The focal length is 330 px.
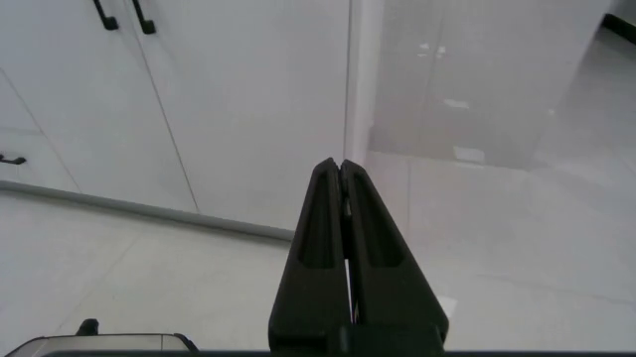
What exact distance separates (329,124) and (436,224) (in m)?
0.535

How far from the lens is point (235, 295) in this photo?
0.814 meters

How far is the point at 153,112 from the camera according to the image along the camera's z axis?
2.352 ft

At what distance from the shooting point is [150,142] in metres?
0.771

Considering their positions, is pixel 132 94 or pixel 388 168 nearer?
pixel 132 94

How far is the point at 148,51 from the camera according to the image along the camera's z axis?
603mm

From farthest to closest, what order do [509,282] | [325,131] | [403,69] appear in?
[403,69], [509,282], [325,131]

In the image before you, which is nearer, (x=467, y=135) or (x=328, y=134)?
(x=328, y=134)

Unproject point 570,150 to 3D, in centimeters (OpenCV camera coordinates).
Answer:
(92.5, -11.2, 118.7)

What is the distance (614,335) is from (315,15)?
35.52 inches

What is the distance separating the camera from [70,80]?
0.713m

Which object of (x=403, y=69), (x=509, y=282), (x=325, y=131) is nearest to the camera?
(x=325, y=131)

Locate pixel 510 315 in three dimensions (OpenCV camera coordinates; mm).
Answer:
(443, 313, 750)

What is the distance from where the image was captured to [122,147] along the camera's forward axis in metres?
0.802

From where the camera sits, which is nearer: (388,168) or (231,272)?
(231,272)

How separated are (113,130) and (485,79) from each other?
1.095 m

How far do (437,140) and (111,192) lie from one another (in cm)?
111.0

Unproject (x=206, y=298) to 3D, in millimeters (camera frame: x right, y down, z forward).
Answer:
(-277, 295, 807)

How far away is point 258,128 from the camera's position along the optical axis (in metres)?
0.648

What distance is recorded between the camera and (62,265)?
90.0 cm

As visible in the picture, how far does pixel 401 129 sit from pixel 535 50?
1.547 feet

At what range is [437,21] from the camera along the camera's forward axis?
3.226 feet

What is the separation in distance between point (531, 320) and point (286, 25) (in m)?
0.812
